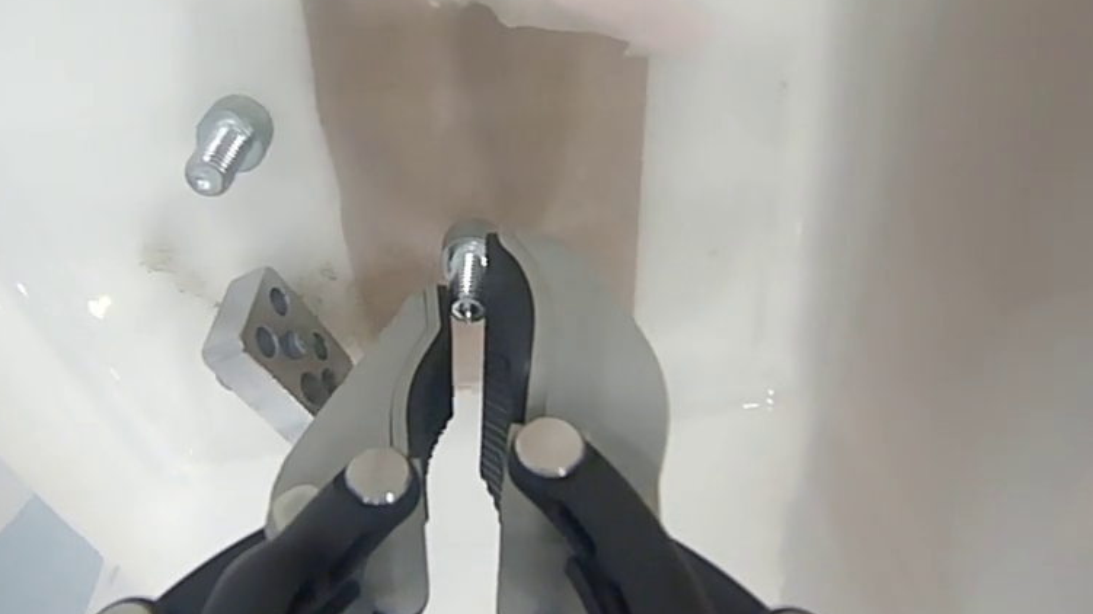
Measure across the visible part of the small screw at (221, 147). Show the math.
True size ≈ 2.0 cm
Endpoints: (188, 181), (262, 107)
Size in pixels = sqrt((262 - 188)^2 + (181 - 107)^2) = 105 px
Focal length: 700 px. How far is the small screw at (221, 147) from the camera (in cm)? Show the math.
Depth = focal length * true size / size in pixels = 700 * 2.0 / 105 = 13.3 cm
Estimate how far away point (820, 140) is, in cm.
13.6
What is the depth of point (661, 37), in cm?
12.3
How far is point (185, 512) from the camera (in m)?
0.21
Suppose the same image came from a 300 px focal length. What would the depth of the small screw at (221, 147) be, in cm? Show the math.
Depth = focal length * true size / size in pixels = 300 * 2.0 / 105 = 5.7 cm
